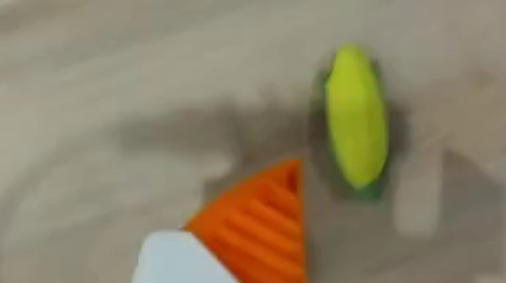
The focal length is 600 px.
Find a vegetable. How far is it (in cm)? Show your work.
Position in the image: (356, 117)
Opposite edges: (323, 121), (388, 121)
Size in the image = 388 - 323 = 65 px
True size ≈ 3.8 cm
Distance = focal length · true size / size in the image = 600 · 3.8 / 65 = 35.1 cm
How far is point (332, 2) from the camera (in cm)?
39.1
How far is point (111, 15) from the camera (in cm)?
37.7
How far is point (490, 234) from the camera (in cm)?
38.1
